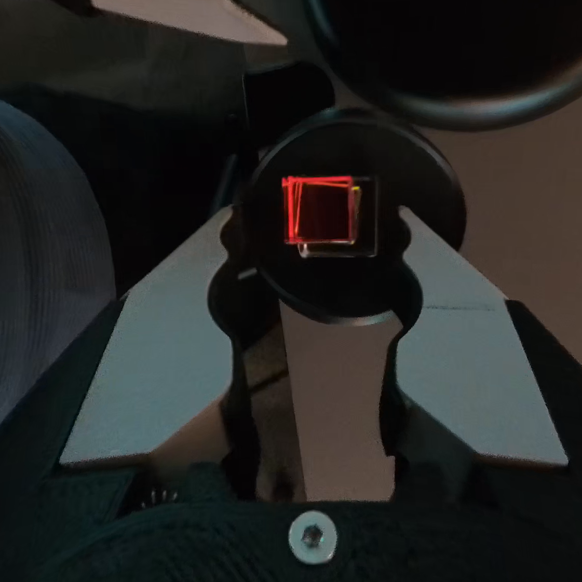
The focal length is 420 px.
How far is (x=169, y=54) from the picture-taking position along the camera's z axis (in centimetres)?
118.4

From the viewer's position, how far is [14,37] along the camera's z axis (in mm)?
1310

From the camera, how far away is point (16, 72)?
4.348 ft

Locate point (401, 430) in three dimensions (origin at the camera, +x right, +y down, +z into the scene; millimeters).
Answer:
(20, 24, 75)

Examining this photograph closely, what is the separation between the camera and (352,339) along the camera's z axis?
1.056ft

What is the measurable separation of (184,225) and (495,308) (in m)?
0.393

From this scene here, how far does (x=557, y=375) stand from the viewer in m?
0.074

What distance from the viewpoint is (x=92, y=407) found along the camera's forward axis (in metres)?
0.075

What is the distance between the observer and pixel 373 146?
0.675 feet

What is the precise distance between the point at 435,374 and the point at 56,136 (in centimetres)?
41.6

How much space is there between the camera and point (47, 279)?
1.002ft

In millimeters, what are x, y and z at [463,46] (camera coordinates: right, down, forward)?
(112, -157, 244)

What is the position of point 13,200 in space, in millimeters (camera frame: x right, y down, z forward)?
(-183, -63, 287)

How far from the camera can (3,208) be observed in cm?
28.1
